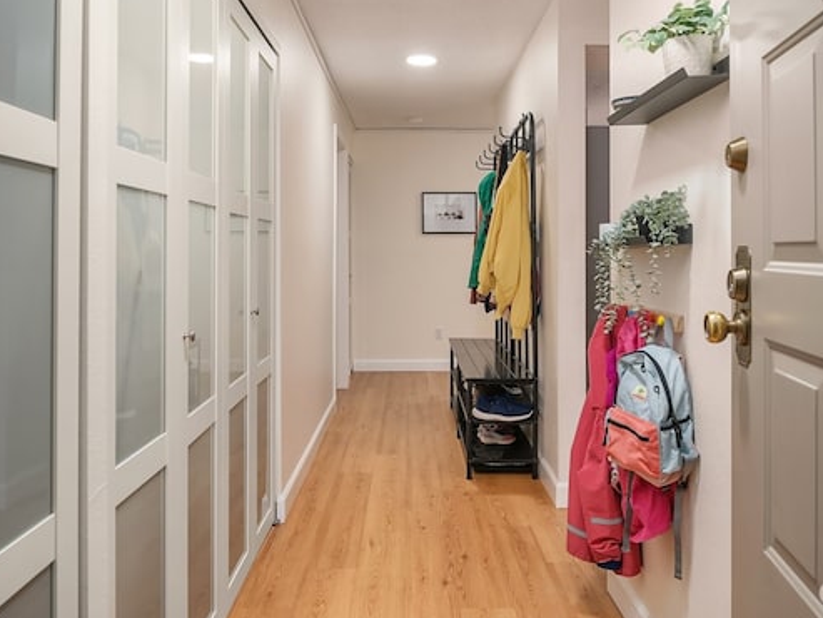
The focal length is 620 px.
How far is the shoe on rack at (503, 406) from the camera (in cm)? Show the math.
Opposite edges: (472, 406), (534, 409)
Actual span ≈ 34.3 cm
Apparent span = sqrt((534 - 472)^2 + (409 - 406)^2) = 62 px
Depth = focal length * actual span / apparent span = 620 * 34.3 / 62 = 343.0 cm
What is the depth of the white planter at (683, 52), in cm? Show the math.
Opposite edges: (660, 52), (713, 52)
Actual span ≈ 12.2 cm
Apparent span = 713 - 660 = 53 px
Depth = focal length * actual span / apparent span = 620 * 12.2 / 53 = 142.7 cm
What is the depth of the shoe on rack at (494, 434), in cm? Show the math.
Opposite edges: (476, 433), (515, 435)
Actual span ≈ 22.6 cm
Apparent span = sqrt((515 - 476)^2 + (435 - 433)^2) = 39 px
Depth = focal length * actual span / apparent span = 620 * 22.6 / 39 = 359.3 cm
